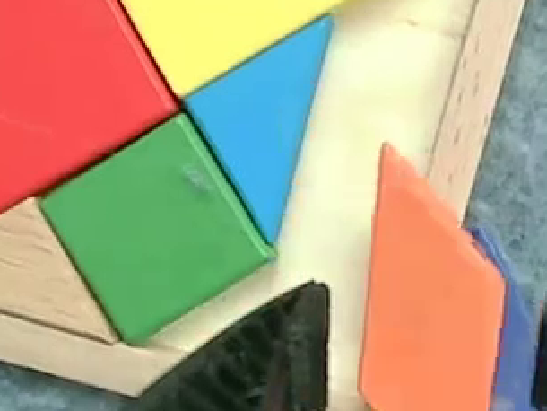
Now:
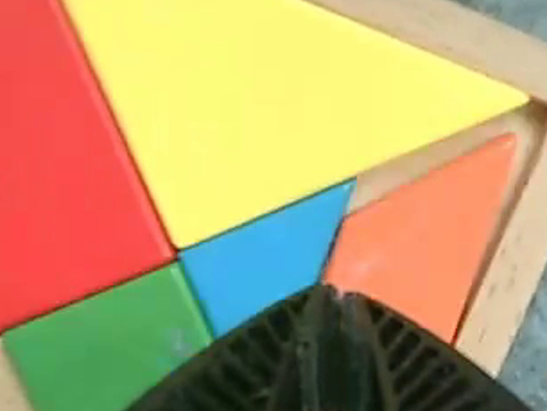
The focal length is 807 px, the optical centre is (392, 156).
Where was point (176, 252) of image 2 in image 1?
[179, 101]
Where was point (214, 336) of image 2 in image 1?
[221, 169]
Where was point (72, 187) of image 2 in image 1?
[87, 53]
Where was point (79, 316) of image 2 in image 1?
[104, 165]
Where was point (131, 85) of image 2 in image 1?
out of view
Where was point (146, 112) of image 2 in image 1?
out of view
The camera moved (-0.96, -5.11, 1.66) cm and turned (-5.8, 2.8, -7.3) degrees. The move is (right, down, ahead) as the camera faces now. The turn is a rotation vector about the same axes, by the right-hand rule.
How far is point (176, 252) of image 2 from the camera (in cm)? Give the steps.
Same point in image 1: (179, 101)
Lens distortion: small
Corrected for the turn = (179, 101) rotated by (5.8, -2.8, 7.3) degrees = (147, -13)
Parallax in y = -13 - 252 = -265 px
Pixels from centre = -13 - 156 = -169 px
Depth = (focal length × move down - pixels from centre × move ahead) / parallax = (807 × (-5.11) - (-169) × 1.66) / (-265) = (-4123.77 - (-280.54)) / (-265) = -3843.23 / (-265) = 14.5 cm
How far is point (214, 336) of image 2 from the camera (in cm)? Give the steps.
Same point in image 1: (221, 169)
Lens distortion: small
Corrected for the turn = (221, 169) rotated by (5.8, -2.8, 7.3) degrees = (183, 62)
Parallax in y = 62 - 336 = -274 px
Pixels from centre = 62 - 156 = -94 px
Depth = (focal length × move down - pixels from centre × move ahead) / parallax = (807 × (-5.11) - (-94) × 1.66) / (-274) = (-4123.77 - (-156.04)) / (-274) = -3967.73 / (-274) = 14.5 cm
